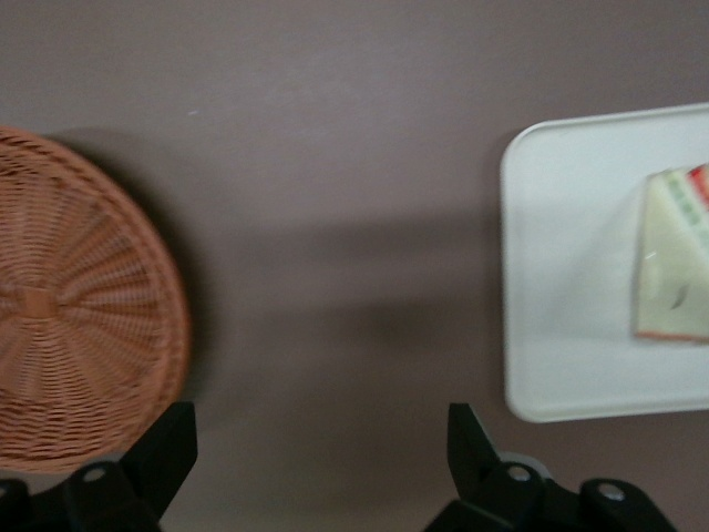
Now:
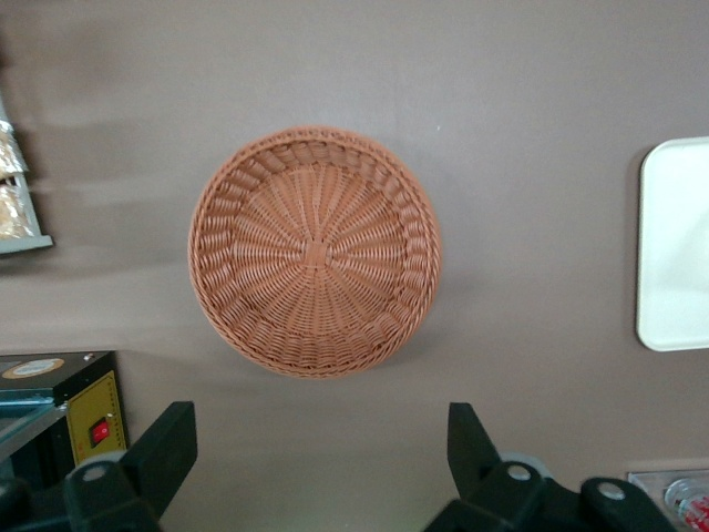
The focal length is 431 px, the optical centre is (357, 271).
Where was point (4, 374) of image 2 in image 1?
out of view
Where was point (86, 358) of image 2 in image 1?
out of view
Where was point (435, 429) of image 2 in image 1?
[249, 513]
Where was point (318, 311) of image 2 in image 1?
[61, 376]
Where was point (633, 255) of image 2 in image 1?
[498, 290]
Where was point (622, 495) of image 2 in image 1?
on the gripper
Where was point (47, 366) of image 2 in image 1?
out of view
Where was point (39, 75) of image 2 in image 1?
out of view
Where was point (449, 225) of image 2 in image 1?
[226, 255]
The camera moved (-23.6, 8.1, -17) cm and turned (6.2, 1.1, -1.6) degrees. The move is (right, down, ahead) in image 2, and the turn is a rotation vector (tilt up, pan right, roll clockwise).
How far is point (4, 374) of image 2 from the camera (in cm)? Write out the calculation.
Match in image 1: out of view, so can't triangulate
Depth ≈ 50.7 cm
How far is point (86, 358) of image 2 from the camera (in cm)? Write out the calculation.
Match in image 1: out of view, so can't triangulate
Depth ≈ 53.9 cm
